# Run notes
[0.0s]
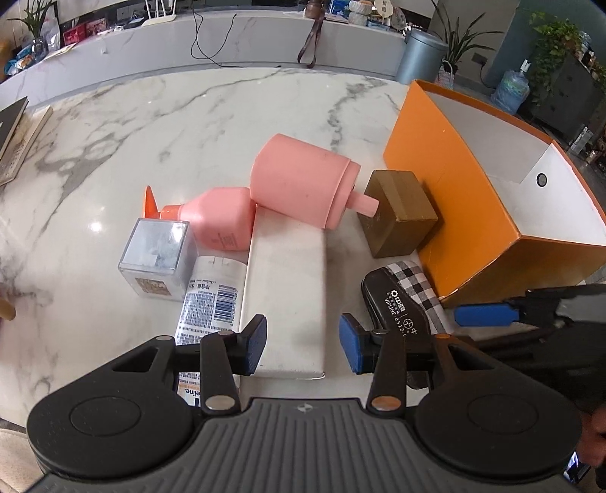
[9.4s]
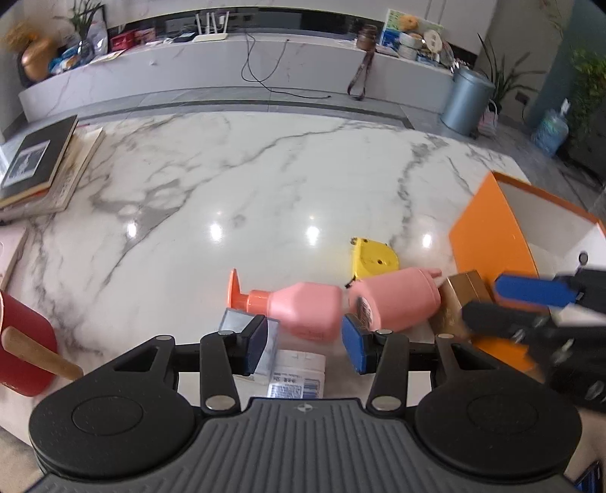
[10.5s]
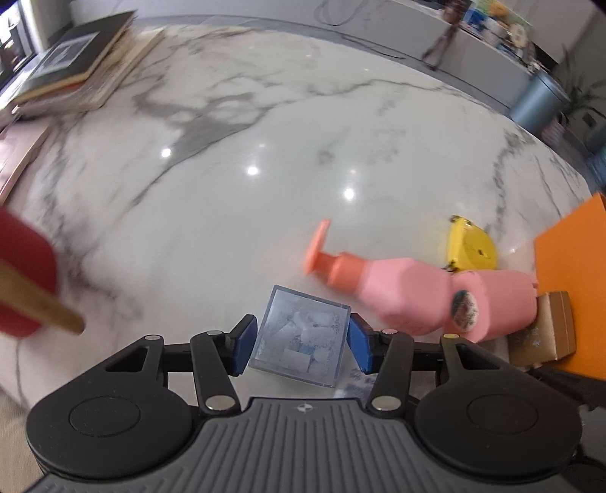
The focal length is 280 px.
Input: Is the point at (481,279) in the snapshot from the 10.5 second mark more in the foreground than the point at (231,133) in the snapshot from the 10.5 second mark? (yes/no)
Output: yes
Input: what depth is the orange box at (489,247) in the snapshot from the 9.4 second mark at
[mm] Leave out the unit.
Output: 258
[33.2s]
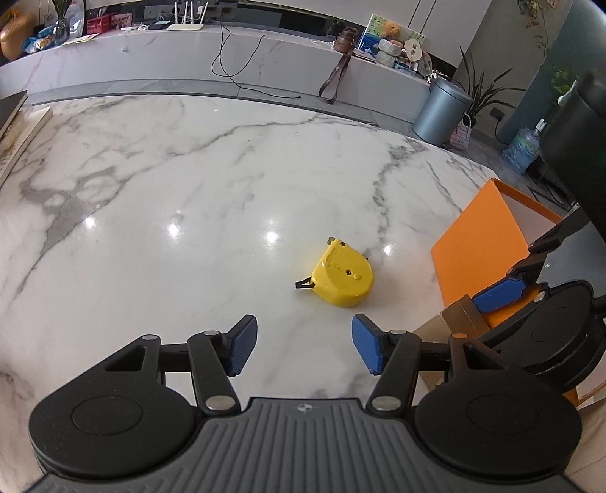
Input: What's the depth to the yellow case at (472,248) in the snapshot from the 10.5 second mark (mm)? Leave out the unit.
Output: 217
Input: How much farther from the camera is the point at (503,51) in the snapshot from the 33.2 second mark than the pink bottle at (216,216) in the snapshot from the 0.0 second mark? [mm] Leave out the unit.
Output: 1051
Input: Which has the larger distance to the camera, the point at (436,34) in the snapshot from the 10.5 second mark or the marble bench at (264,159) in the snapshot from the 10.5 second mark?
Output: point at (436,34) in the snapshot from the 10.5 second mark
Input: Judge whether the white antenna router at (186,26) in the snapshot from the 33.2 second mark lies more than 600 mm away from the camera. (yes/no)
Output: yes
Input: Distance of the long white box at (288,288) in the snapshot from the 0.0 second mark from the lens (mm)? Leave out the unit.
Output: 198
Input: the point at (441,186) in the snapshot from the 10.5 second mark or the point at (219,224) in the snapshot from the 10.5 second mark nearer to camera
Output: point at (219,224) in the snapshot from the 10.5 second mark
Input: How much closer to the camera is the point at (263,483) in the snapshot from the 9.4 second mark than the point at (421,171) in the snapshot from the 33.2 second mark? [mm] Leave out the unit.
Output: 416
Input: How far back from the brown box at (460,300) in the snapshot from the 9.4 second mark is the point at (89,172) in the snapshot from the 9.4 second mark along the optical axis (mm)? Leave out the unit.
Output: 127
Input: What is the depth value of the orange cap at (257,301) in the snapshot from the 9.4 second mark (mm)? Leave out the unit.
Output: 240
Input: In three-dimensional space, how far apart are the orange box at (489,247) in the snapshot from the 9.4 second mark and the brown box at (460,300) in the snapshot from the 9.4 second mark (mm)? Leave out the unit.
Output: 80
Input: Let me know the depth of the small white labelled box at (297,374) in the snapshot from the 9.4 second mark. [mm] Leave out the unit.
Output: 209
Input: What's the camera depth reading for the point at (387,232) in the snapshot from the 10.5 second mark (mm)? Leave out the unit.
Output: 232
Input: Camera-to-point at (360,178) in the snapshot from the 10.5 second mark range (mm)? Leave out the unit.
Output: 251
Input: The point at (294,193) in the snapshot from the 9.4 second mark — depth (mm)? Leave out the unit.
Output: 363
